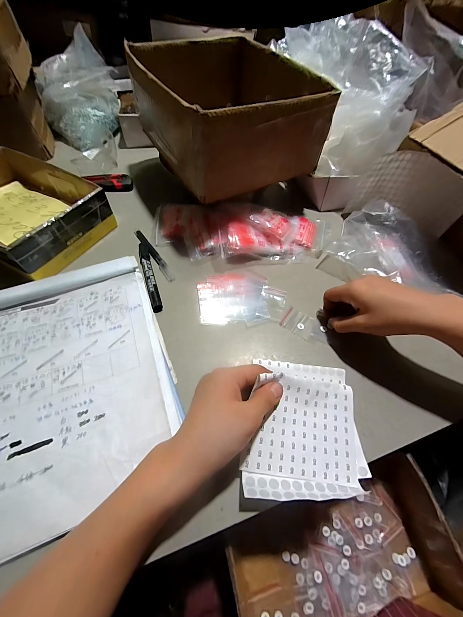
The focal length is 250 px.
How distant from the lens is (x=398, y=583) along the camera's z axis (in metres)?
0.312

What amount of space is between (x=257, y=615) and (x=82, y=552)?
27.5 centimetres

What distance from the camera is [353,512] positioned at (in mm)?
343

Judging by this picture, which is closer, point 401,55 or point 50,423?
point 50,423

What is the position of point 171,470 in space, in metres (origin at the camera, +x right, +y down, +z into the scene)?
(-0.048, 0.130, 0.197)

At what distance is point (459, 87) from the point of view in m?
0.436

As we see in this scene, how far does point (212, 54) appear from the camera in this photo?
482 mm

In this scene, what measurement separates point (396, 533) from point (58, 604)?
39.2 cm

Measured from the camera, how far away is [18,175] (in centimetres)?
47.8

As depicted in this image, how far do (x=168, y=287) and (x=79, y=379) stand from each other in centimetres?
17.1

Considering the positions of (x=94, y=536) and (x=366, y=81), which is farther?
(x=366, y=81)

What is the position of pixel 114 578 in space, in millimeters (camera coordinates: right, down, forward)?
(-87, 202, 184)

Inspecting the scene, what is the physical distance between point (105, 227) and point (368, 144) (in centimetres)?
48.8

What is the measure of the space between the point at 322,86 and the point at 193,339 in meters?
0.443

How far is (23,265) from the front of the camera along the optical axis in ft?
1.104

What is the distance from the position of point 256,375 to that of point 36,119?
0.709m

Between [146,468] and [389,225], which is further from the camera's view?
[389,225]

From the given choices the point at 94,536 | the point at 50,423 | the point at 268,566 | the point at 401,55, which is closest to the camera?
the point at 94,536

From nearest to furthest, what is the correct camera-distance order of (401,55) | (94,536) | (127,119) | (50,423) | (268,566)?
1. (94,536)
2. (50,423)
3. (268,566)
4. (401,55)
5. (127,119)

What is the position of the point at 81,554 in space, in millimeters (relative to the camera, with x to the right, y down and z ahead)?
(-109, 178, 178)

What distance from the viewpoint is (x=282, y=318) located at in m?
0.367

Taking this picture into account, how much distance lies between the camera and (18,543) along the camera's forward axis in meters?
0.213

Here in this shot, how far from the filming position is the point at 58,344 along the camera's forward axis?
0.320 metres
